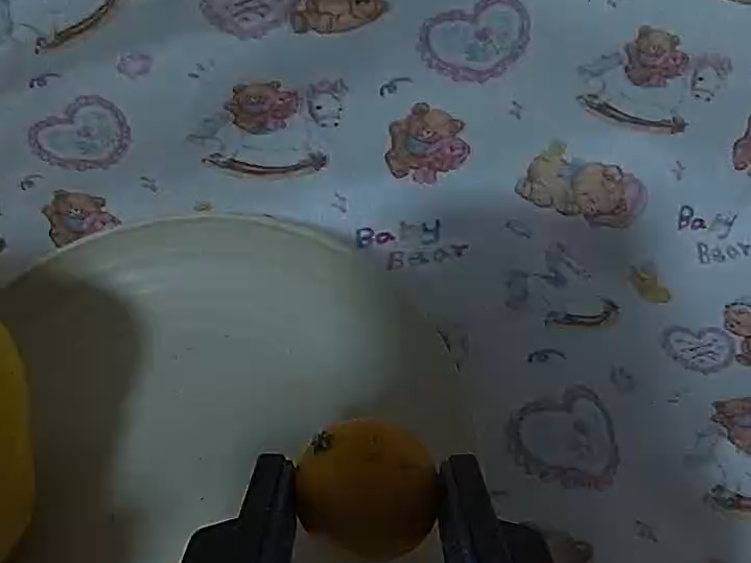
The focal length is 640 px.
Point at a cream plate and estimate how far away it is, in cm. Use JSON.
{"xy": [189, 345], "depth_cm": 19.3}
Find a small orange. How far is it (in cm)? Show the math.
Pixel: (364, 472)
Endpoints: (340, 544), (399, 426)
Apparent span = √((399 - 340)² + (544 - 426)²) = 132 px
True span ≈ 2.5 cm
Distance from the camera = focal length · true span / apparent span = 640 · 2.5 / 132 = 12.1 cm
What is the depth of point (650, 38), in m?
0.181
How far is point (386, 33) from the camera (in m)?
0.182
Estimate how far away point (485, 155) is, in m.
0.224
